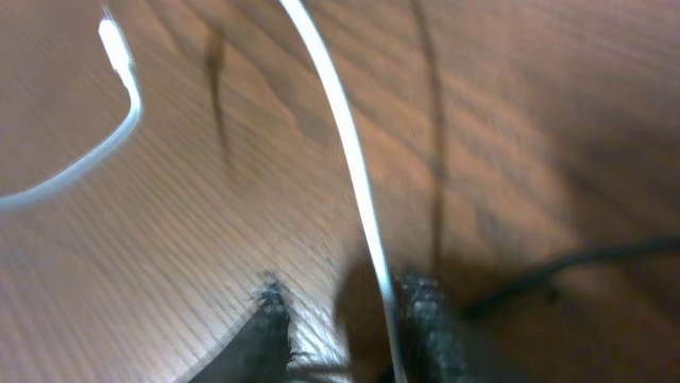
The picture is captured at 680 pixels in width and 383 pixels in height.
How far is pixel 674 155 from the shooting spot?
10.6 centimetres

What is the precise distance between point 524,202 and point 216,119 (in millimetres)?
129

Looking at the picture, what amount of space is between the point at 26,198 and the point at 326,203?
0.512 feet

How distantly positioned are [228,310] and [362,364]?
5.2 cm

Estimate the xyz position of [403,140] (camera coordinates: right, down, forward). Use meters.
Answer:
(0.025, -0.018, 0.130)

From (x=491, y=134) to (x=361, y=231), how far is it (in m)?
0.058

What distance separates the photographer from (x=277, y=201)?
0.135 m

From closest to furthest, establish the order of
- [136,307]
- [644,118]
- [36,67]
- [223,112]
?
[644,118], [136,307], [223,112], [36,67]

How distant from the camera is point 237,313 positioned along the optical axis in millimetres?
125

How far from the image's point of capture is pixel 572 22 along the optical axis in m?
0.128

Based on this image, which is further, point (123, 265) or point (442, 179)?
point (123, 265)

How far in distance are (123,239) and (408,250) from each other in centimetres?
12.0

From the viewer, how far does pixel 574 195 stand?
11.0cm

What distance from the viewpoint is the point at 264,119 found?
0.149m

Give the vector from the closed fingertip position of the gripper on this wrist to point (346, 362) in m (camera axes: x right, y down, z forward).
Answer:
(0.003, 0.021, 0.016)

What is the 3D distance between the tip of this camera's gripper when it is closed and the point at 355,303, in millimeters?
22

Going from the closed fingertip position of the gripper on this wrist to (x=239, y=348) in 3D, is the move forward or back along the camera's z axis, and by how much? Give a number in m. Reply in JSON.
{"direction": "back", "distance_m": 0.028}

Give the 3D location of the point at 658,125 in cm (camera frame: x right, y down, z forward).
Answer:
(10.4, -2.1, 11.0)

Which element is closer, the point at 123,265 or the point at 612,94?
the point at 612,94

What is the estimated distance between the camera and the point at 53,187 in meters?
0.167

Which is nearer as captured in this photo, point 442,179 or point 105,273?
point 442,179

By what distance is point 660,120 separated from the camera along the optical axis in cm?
11.1

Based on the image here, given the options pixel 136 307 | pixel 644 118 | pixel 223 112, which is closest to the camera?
pixel 644 118

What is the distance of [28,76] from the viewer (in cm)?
20.1

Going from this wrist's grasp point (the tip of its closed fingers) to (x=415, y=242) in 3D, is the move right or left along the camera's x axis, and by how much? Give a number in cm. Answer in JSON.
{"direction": "right", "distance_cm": 2.7}

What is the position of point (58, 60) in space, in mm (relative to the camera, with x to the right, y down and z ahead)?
(-161, -75, 198)

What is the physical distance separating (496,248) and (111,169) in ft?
0.554
